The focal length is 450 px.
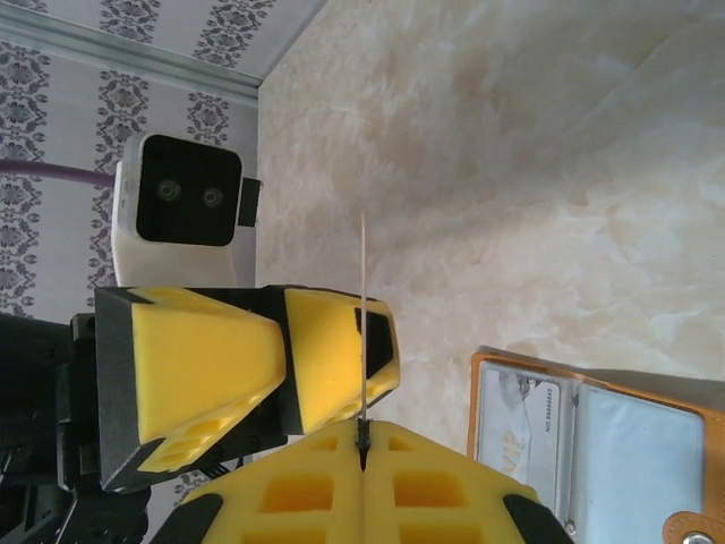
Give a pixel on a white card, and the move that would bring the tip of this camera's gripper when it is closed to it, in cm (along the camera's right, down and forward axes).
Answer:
(521, 442), offset (9.7, 6.6, 17.9)

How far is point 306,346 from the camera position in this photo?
168 mm

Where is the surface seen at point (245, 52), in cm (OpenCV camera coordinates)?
(-19.2, -36.7, 72.5)

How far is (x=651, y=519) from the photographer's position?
20.6cm

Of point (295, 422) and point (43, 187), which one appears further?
point (43, 187)

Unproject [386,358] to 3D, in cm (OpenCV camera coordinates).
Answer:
(0.7, 2.5, 13.7)

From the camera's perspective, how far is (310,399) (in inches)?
6.54

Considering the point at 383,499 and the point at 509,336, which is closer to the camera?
the point at 383,499

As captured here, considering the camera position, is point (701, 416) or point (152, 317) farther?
point (701, 416)

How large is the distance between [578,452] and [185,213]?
234 mm

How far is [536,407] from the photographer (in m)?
0.27

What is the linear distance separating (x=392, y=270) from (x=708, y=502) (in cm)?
27.5

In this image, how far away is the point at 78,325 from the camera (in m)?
0.16

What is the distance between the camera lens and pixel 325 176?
0.54 metres

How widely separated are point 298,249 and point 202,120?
359 millimetres

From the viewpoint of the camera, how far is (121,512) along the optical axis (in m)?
0.22

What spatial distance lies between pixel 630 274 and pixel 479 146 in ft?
0.48

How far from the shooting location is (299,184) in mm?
603

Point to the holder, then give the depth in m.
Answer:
(691,419), 0.197 m
